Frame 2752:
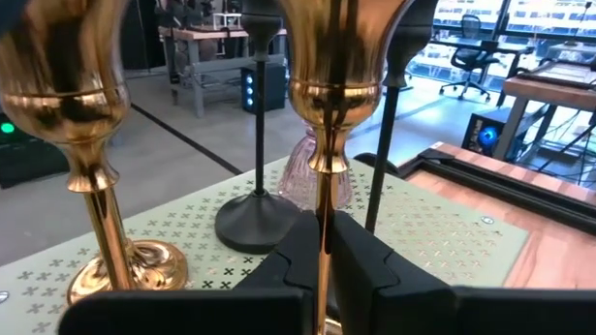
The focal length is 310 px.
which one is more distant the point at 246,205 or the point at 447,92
point at 447,92
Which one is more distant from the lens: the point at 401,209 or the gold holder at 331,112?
point at 401,209
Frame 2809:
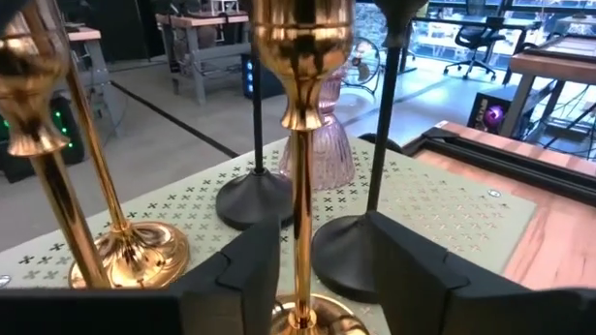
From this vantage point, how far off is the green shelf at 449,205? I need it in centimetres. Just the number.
25.2
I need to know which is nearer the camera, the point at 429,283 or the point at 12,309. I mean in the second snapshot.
point at 12,309
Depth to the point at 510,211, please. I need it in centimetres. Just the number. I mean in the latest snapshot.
24.3
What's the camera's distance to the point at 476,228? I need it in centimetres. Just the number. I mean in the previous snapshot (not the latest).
24.7
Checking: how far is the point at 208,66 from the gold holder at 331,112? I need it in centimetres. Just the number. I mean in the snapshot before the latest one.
352.2
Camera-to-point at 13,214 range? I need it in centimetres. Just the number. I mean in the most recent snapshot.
177.1
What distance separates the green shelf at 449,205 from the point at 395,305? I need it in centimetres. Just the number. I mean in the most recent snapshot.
19.6
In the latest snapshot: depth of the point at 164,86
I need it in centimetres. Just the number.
404.8
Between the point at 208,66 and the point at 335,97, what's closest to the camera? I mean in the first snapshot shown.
point at 335,97
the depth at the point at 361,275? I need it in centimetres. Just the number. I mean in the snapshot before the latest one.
6.5
